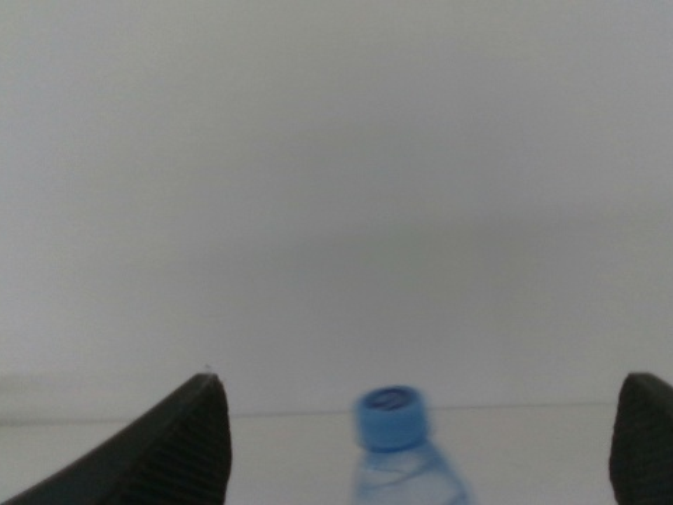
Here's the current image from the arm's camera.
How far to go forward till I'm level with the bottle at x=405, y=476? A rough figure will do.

Roughly 11 cm

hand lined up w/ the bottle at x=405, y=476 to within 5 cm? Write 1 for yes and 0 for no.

0

